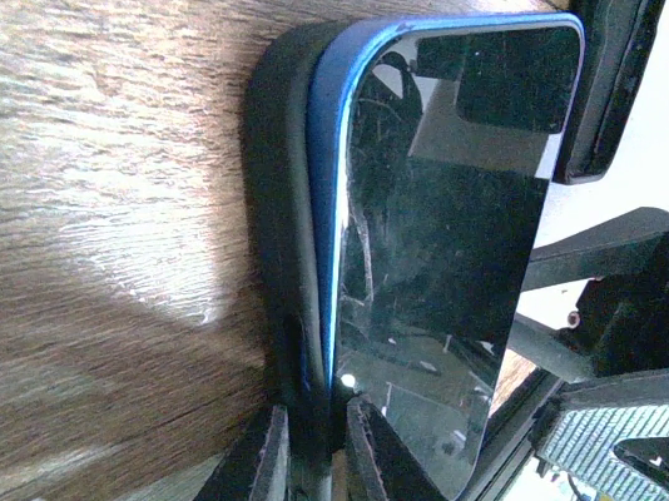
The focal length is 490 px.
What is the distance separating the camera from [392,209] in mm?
80

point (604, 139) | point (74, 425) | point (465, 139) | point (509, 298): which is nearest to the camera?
point (74, 425)

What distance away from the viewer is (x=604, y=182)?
0.953ft

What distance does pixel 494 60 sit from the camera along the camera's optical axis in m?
0.084

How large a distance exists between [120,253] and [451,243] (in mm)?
61

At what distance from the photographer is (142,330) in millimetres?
69

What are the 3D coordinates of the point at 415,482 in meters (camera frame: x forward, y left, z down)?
(0.062, -0.010, 0.029)

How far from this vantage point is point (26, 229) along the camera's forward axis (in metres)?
0.053

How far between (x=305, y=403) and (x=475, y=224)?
49 millimetres

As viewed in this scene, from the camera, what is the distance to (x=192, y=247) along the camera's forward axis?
0.235 feet

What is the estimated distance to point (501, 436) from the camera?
28.7cm

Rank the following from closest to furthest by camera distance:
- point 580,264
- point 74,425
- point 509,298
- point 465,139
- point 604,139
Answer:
1. point 74,425
2. point 465,139
3. point 509,298
4. point 580,264
5. point 604,139

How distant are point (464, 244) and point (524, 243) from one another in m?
0.026

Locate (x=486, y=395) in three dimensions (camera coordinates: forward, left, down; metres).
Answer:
(0.133, -0.041, 0.039)

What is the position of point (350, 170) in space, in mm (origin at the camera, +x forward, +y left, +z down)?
(70, -2, -11)

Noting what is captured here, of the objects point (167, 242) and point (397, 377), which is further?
point (397, 377)

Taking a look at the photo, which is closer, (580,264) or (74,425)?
(74,425)

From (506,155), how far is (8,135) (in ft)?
0.276

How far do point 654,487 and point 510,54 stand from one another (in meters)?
0.095

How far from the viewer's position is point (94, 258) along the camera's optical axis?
6.0cm

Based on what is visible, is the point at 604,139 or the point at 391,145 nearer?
the point at 391,145

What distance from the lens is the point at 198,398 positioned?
0.268 ft

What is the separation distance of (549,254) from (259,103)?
113mm
